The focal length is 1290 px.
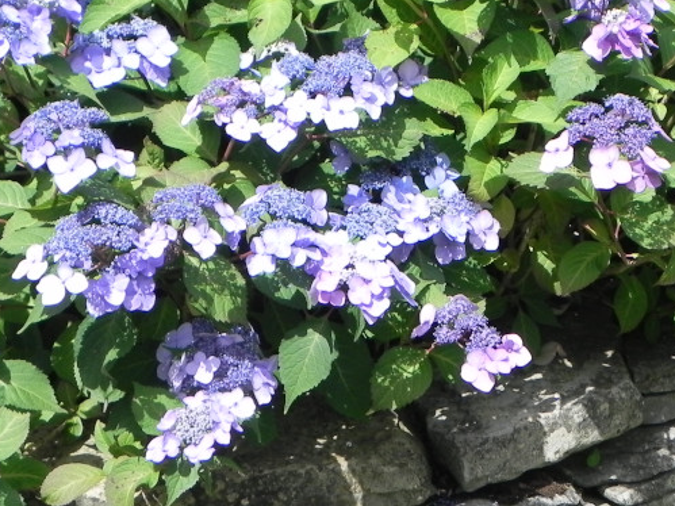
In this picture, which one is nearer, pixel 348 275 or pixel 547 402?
pixel 348 275

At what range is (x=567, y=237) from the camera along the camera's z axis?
2.54m

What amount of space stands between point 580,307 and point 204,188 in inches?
43.1

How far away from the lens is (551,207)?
8.00 ft

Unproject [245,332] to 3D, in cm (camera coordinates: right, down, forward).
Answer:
(-15, 13, 225)

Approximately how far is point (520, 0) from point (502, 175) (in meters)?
0.44

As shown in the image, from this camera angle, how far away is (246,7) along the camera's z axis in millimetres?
2400

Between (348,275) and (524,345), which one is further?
(524,345)

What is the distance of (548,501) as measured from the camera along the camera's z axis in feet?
8.25

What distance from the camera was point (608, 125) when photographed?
2163 mm

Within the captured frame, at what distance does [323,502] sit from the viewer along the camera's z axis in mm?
2394

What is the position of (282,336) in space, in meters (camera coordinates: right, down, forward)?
(-0.10, 0.15, 2.34)

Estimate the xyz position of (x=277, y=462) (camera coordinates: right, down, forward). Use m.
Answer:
(-0.11, 0.38, 2.41)

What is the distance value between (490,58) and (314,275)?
562 millimetres

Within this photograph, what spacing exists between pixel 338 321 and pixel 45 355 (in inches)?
21.1

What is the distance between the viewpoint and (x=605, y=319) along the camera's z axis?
2781 millimetres

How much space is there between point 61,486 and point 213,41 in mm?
808

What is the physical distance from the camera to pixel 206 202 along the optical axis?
2.02 metres

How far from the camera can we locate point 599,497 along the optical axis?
2627mm

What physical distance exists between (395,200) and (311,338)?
0.27m

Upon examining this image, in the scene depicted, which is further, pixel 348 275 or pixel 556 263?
pixel 556 263
